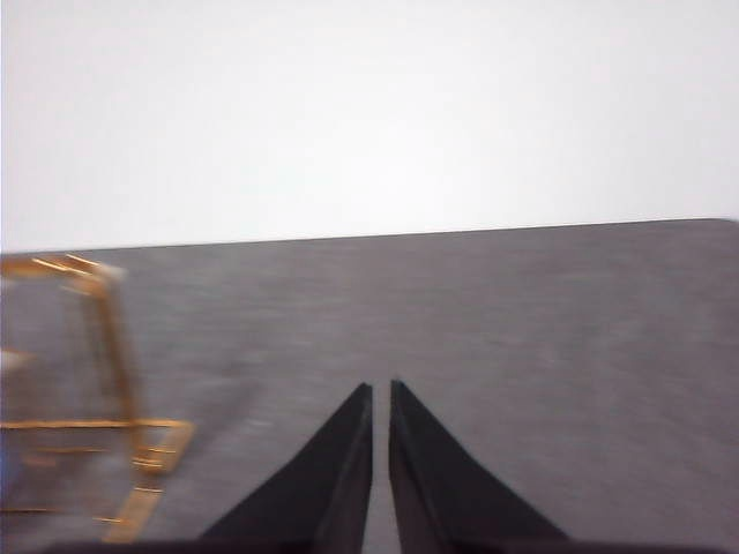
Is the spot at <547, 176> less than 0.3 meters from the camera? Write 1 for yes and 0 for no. 0
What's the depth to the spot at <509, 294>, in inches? approximately 22.8 inches
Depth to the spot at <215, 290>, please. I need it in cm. approximately 63.7 centimeters
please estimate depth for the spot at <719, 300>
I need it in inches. approximately 21.4 inches
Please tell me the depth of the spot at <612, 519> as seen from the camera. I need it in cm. approximately 31.8 centimeters
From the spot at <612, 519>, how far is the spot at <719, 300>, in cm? approximately 33.3 centimeters
